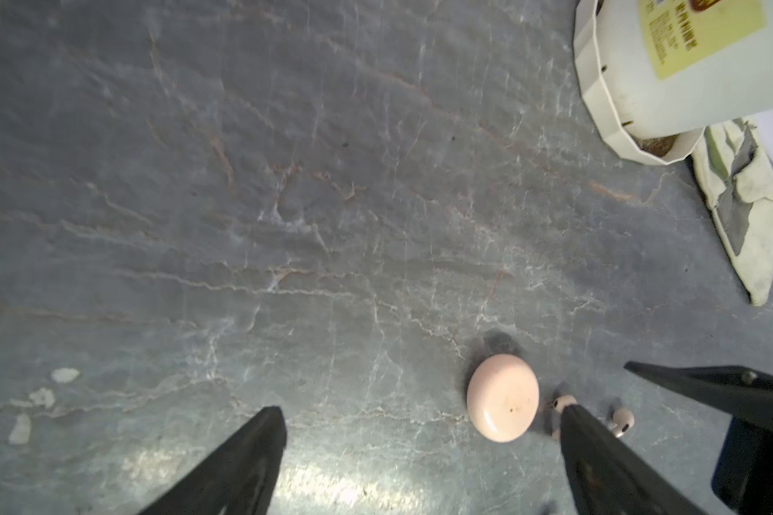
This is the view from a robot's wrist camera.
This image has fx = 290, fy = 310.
Getting the TCP in line with the yellow label at pixel (686, 28) takes 16.1 centimeters right and 12.3 centimeters up.
In the gripper's forward direction, the gap from the tips to the yellow label at pixel (686, 28) measures 14.7 centimeters.
